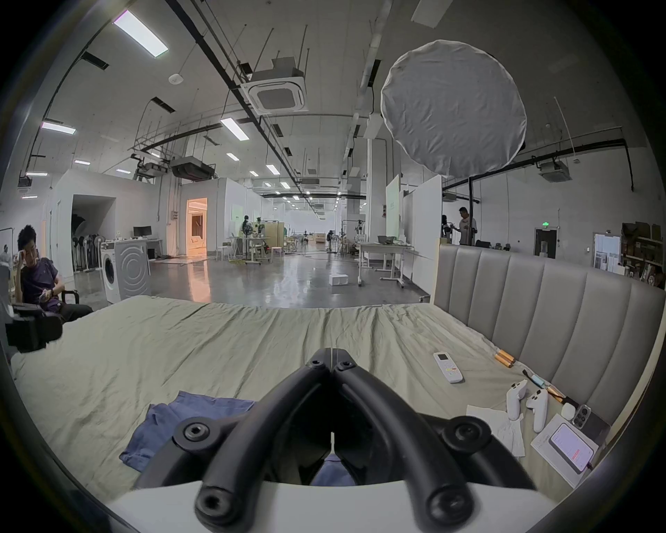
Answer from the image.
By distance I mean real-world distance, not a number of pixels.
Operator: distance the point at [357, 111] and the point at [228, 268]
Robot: approximately 5.43 m
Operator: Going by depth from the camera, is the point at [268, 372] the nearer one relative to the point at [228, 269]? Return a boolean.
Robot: true
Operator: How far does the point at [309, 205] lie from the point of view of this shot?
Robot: approximately 7.13 m
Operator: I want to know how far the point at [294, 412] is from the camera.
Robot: approximately 0.06 m
